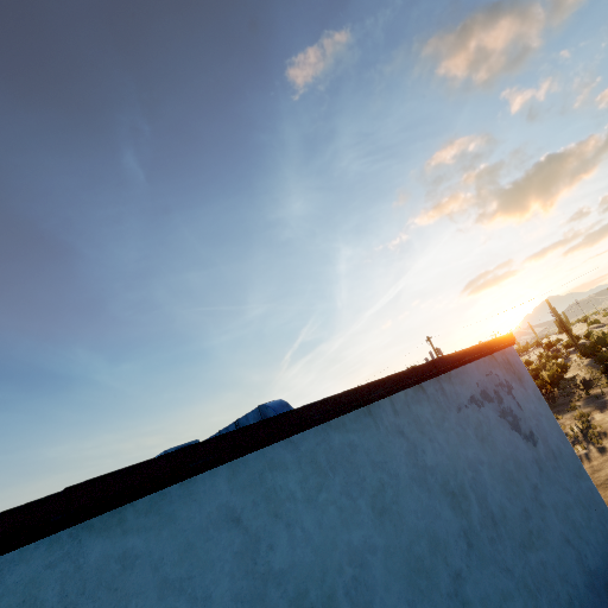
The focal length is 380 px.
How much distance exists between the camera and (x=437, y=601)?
434cm

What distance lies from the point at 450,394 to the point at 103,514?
4939 mm

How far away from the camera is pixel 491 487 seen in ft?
18.5

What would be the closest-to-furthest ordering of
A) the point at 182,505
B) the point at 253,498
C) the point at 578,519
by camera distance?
the point at 182,505
the point at 253,498
the point at 578,519

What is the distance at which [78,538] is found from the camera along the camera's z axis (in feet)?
9.98

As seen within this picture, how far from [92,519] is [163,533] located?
56cm

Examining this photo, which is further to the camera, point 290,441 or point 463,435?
point 463,435

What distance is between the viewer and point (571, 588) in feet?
18.2

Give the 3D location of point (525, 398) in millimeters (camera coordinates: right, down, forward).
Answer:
(4345, 1858, 7313)

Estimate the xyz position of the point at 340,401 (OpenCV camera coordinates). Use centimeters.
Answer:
(47, 122, 479)

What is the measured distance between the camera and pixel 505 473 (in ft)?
19.5

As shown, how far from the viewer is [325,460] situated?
441cm

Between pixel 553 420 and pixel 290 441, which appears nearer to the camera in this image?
pixel 290 441

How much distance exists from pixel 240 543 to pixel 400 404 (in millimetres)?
2787

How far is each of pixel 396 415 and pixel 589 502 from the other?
4624 millimetres

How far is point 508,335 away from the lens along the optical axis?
7994mm

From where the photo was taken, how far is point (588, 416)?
19.9m

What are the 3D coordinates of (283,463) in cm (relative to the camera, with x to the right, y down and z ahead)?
(-20, 168, 413)

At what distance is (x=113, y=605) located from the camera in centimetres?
298

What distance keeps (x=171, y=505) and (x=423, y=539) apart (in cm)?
300

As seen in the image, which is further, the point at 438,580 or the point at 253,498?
the point at 438,580

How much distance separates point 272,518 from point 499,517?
3601mm

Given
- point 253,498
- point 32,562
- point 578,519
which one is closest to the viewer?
point 32,562
